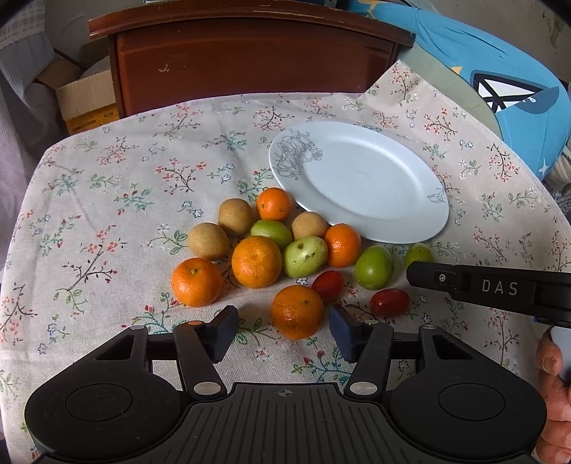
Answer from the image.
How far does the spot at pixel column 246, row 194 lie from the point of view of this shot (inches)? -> 9.4
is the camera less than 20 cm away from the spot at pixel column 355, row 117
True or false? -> false
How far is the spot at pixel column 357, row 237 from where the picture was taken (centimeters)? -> 18.9
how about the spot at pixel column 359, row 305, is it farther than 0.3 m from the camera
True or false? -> false
